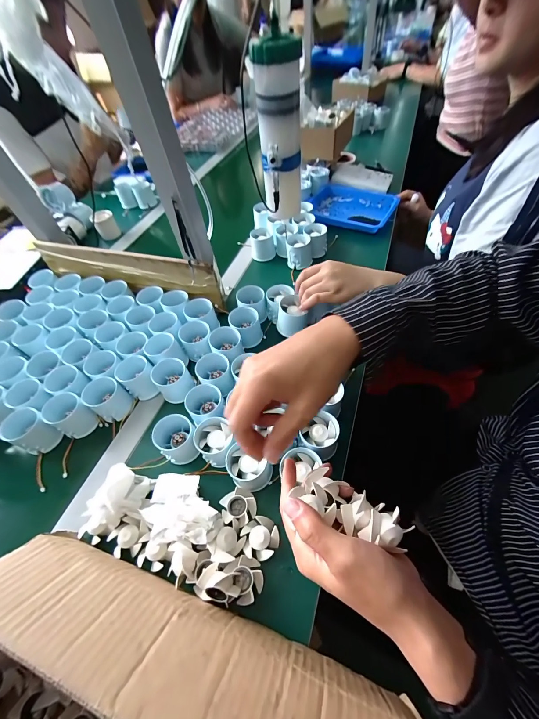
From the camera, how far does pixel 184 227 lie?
45.3cm

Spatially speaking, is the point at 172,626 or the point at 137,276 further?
the point at 137,276

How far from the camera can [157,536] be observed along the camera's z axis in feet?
1.027

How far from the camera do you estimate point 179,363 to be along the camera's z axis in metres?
0.453

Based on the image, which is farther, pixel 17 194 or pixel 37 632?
pixel 17 194

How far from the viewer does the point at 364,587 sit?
0.185 meters

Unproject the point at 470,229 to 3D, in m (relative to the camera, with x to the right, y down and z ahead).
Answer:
(0.347, -0.219, 0.481)

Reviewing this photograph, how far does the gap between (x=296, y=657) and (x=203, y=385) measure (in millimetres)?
312

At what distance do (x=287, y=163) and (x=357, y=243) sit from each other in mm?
368

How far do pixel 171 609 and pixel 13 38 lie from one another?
66.0 cm

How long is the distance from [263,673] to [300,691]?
0.098 feet

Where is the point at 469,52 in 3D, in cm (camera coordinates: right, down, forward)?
(74.6, -112.4, 108.9)

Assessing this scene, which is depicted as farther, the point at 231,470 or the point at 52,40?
the point at 52,40

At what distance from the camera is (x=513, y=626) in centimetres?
30.9

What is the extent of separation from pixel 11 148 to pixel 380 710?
1.661 m

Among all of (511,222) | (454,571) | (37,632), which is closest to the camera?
(37,632)

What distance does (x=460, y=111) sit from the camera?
1198mm

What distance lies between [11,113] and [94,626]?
4.689 feet

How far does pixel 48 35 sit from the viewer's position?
1.038 metres

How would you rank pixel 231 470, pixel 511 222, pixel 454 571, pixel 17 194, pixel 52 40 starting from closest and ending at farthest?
pixel 231 470, pixel 454 571, pixel 511 222, pixel 17 194, pixel 52 40

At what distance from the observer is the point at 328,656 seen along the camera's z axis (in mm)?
250

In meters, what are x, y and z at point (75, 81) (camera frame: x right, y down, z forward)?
(-0.276, -0.394, 0.448)

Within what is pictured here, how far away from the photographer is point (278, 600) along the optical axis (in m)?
0.281
